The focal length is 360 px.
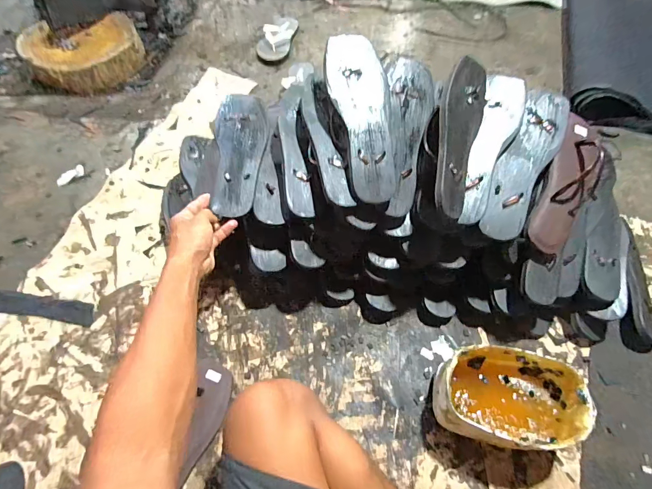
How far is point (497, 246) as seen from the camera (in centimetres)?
60.2

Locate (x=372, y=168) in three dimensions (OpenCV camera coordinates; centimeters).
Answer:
(7.0, -11.3, 54.4)

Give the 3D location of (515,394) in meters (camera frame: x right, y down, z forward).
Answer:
(0.303, 0.240, 0.570)

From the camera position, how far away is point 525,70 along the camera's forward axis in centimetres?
109.2

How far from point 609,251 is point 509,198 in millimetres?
237

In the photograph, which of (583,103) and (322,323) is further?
(583,103)

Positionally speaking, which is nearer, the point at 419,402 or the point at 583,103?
the point at 419,402

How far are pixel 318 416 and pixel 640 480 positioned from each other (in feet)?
1.667

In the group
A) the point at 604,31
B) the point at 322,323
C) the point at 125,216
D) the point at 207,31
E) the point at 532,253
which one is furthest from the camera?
the point at 207,31

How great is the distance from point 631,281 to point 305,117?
0.642 metres

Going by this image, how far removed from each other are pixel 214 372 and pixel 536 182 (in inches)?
24.39

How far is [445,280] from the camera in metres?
0.657

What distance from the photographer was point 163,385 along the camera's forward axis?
0.347 m

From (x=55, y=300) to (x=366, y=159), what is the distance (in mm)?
655

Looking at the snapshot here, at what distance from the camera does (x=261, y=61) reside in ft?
3.733

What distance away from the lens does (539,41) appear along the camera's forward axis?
1195 millimetres

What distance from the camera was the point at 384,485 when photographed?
43.8 centimetres

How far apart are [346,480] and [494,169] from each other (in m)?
0.485

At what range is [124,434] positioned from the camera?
12.06 inches

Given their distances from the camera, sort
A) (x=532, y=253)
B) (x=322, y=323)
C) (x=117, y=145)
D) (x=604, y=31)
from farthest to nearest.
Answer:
(x=604, y=31), (x=117, y=145), (x=322, y=323), (x=532, y=253)

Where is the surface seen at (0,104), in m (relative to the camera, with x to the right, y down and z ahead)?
(-0.933, -0.399, 1.054)

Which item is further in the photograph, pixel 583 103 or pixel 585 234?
pixel 583 103

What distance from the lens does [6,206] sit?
2.694 ft
